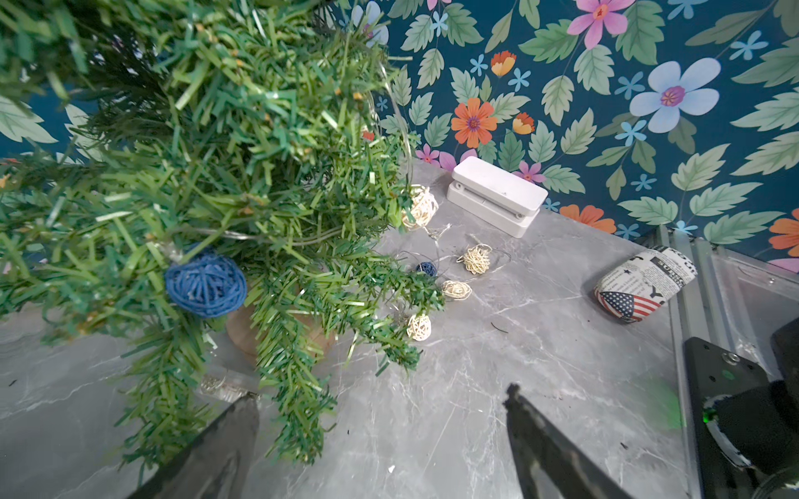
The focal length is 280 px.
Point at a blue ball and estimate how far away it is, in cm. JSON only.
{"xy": [206, 285], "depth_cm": 11.2}
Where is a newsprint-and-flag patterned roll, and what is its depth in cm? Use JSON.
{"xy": [647, 279], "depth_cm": 35.4}
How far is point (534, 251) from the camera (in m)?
0.433
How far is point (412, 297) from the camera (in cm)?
18.3
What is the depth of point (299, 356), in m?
0.161
